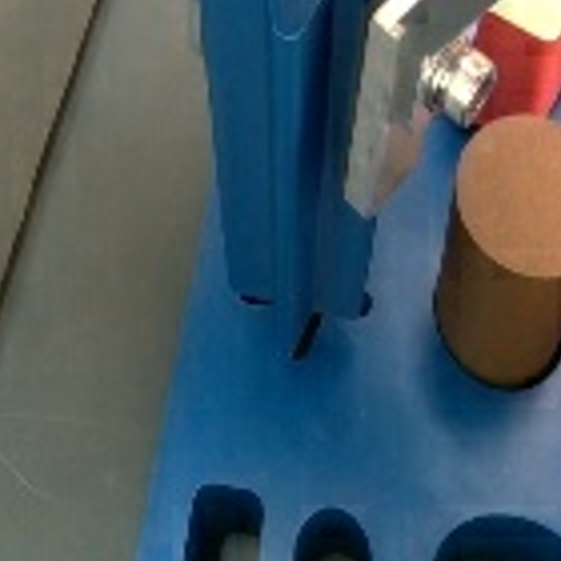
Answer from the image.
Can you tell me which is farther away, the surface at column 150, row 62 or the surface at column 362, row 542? the surface at column 150, row 62
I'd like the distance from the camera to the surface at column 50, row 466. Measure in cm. 26.1 centimetres
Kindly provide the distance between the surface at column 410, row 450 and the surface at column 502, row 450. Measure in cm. 2.7 centimetres
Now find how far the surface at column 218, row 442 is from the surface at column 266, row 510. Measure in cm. 2.3 centimetres
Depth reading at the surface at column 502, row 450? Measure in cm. 19.6 centimetres
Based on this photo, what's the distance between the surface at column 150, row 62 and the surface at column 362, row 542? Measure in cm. 22.9 centimetres
